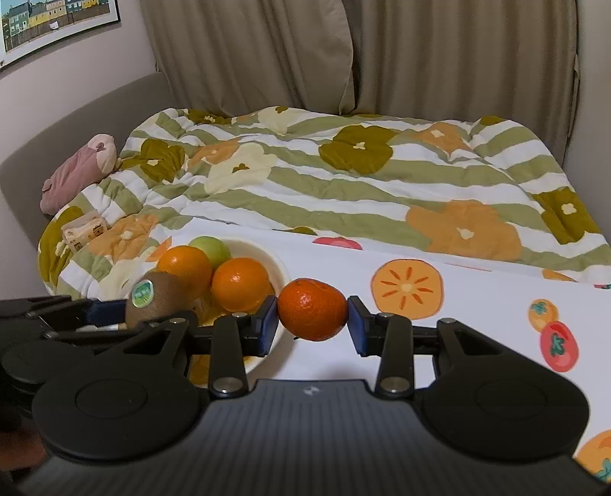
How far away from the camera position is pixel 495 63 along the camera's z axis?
0.85m

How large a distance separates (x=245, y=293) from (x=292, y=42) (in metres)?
1.19

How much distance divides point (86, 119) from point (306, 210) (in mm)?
1102

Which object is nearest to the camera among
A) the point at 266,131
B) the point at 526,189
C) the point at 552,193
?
the point at 552,193

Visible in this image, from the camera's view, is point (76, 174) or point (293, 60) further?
point (293, 60)

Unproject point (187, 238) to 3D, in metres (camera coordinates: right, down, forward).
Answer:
(-0.187, 0.006, 0.411)

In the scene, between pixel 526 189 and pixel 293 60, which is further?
pixel 293 60

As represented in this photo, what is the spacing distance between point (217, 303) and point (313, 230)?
0.43 metres

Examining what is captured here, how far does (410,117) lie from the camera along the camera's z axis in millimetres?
1170

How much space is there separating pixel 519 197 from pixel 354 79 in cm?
81.2

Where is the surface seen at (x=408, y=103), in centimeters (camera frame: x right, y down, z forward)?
(44.6, -58.8, 112.9)

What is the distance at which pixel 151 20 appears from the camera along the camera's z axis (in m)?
1.10

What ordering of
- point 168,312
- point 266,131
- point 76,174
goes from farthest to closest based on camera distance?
point 266,131
point 76,174
point 168,312

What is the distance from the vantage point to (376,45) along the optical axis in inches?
37.97

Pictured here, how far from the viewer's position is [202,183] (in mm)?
906

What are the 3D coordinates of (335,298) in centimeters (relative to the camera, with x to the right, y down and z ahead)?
(1.3, 3.0, 13.2)

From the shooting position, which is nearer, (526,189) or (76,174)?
(526,189)

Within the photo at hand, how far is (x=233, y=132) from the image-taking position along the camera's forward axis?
125.2 cm

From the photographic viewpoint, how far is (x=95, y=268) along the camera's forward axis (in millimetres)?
649

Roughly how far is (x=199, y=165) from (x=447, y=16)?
1166 millimetres

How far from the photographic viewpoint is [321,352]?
25.4 centimetres

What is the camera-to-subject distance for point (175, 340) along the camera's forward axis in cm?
7.6

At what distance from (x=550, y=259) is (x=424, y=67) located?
95.0 cm
